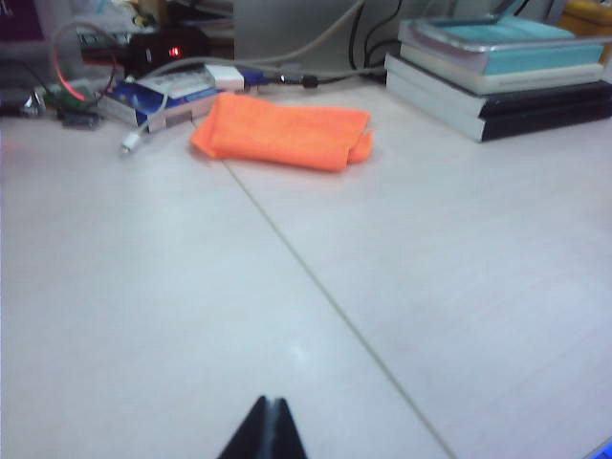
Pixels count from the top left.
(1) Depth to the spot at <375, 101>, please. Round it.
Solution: Around 65 centimeters.
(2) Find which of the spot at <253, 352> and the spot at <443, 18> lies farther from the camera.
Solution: the spot at <443, 18>
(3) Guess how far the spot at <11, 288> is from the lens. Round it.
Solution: It's about 30 centimeters away.
